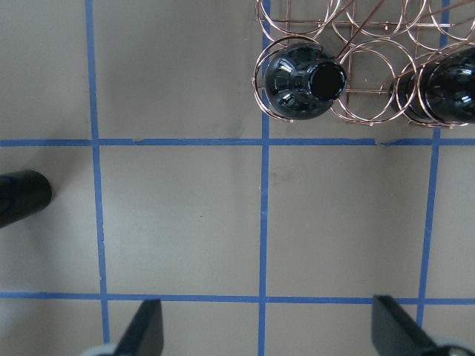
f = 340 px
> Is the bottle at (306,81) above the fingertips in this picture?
Yes.
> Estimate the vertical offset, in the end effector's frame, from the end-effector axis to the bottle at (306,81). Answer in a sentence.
Move 11.7 cm up.
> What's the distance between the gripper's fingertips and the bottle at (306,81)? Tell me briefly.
Close to 14.7 cm.
